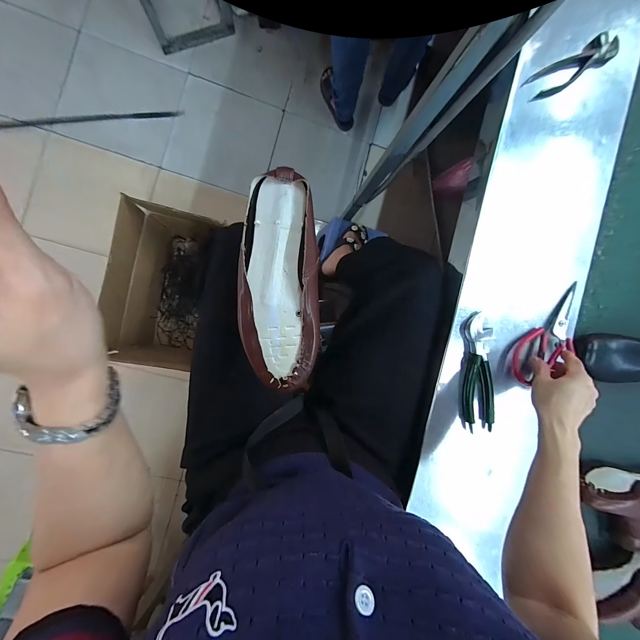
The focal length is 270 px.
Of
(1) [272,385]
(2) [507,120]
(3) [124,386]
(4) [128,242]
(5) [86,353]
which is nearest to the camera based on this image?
(5) [86,353]

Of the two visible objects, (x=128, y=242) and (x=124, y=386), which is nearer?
(x=128, y=242)

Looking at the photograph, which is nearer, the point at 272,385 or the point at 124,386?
the point at 272,385

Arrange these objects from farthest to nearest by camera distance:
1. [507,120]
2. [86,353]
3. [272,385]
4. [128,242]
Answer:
[128,242] > [507,120] > [272,385] > [86,353]

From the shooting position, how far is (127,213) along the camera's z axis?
0.747m

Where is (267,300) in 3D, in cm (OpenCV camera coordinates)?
(-5.4, -2.0, 28.0)

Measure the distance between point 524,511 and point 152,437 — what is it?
1175mm

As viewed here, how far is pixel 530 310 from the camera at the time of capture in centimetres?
48.7

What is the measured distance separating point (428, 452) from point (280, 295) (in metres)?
0.362

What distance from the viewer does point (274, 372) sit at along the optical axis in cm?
29.4

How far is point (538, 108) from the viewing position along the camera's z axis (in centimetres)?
47.5

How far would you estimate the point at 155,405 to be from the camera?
105.4cm

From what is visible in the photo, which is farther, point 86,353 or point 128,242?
point 128,242

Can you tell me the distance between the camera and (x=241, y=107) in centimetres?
112.0

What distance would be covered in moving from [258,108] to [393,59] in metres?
0.571

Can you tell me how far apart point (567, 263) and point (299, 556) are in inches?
23.64

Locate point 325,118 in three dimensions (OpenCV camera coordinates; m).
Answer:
(0.024, -0.879, 1.188)

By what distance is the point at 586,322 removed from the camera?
537 millimetres

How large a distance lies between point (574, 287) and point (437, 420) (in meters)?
0.336

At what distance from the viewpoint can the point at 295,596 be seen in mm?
157

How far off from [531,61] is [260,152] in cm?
97.5

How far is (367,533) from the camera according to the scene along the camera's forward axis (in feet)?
0.618

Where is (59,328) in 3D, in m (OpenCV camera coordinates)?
(-0.122, 0.004, 0.128)
